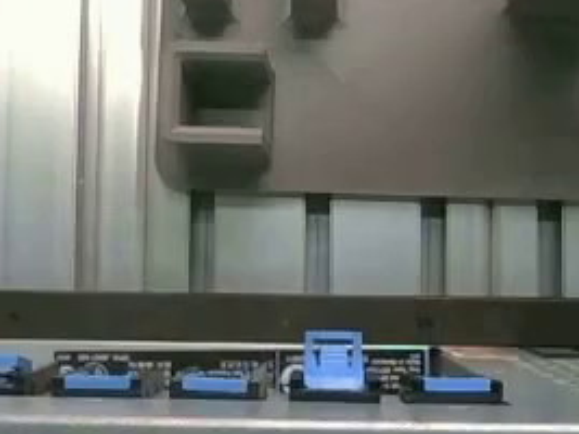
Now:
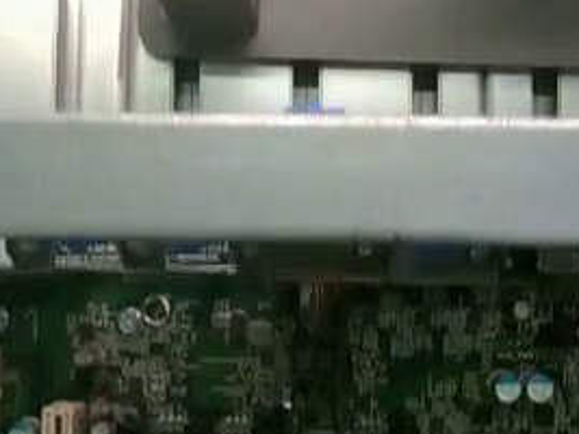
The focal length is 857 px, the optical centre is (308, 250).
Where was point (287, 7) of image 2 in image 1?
[299, 144]
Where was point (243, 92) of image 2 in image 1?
[258, 221]
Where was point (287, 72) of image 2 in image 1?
[299, 203]
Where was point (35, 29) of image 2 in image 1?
[56, 163]
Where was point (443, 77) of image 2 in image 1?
[451, 208]
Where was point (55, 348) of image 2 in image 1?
out of view
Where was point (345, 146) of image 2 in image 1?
out of view
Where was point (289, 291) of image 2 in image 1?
hidden
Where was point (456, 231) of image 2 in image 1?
out of view
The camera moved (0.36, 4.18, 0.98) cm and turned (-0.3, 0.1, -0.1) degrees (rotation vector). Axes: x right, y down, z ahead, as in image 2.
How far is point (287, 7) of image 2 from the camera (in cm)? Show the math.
Same point in image 1: (299, 144)
Lens distortion: small
Corrected for the turn = (299, 144) rotated by (0.3, -0.1, 0.1) degrees = (298, 139)
Shift in y = 139 − 7 = 132 px
Pixels from centre = 139 − 250 = -111 px
Depth = (focal length × move down − pixels from centre × move ahead) / shift = (857 × 4.18 − (-111) × 0.98) / 132 = (3582.26 − (-108.78)) / 132 = 3691.04 / 132 = 28.0 cm
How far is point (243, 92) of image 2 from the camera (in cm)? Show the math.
Same point in image 1: (258, 221)
Lens distortion: small
Corrected for the turn = (258, 221) rotated by (0.3, -0.1, 0.1) degrees = (257, 216)
Shift in y = 216 − 92 = 124 px
Pixels from centre = 216 − 250 = -34 px
Depth = (focal length × move down − pixels from centre × move ahead) / shift = (857 × 4.18 − (-34) × 0.98) / 124 = (3582.26 − (-33.32)) / 124 = 3615.58 / 124 = 29.2 cm
